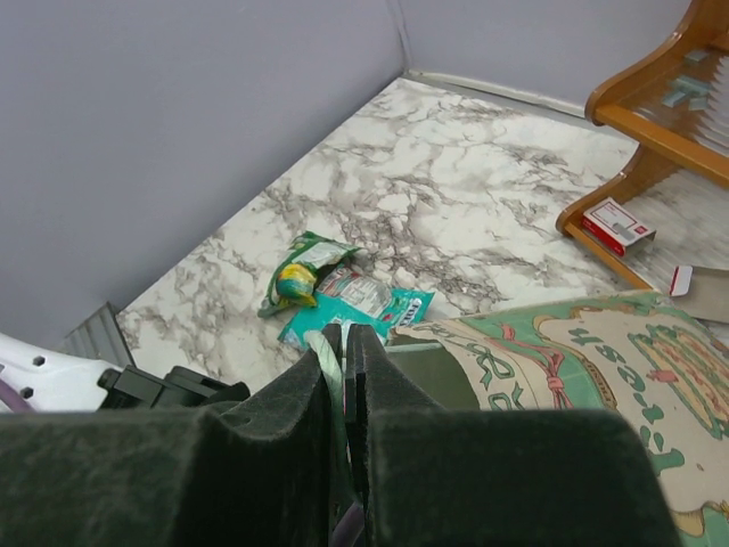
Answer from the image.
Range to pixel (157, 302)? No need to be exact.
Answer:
About 75 centimetres.
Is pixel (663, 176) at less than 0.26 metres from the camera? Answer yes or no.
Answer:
No
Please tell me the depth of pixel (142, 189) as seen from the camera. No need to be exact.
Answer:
The camera is 74 centimetres from pixel (142, 189).
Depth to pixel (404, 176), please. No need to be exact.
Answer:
Somewhere near 71 centimetres.
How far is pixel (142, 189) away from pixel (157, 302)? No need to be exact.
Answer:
About 19 centimetres.
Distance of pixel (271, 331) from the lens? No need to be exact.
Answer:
I'd say 62 centimetres.
